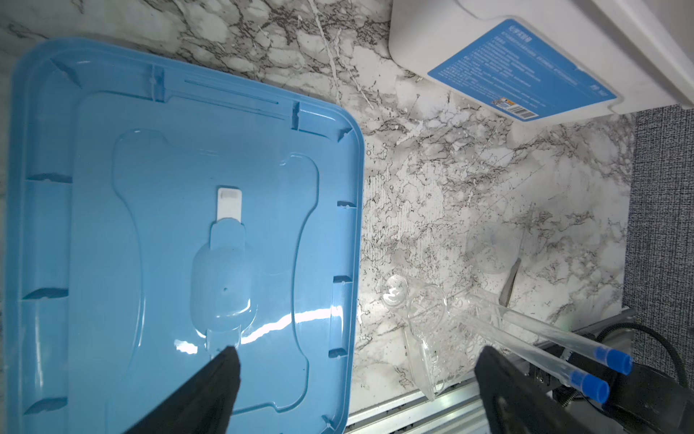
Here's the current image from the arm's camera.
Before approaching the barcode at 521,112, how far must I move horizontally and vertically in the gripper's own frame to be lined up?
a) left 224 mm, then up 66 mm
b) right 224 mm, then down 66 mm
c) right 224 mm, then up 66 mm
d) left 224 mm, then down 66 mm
c)

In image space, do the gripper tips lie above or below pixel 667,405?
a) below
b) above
b)

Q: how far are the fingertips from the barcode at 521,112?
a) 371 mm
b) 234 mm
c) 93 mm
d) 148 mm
a)

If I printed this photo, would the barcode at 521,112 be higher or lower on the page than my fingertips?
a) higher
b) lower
a)

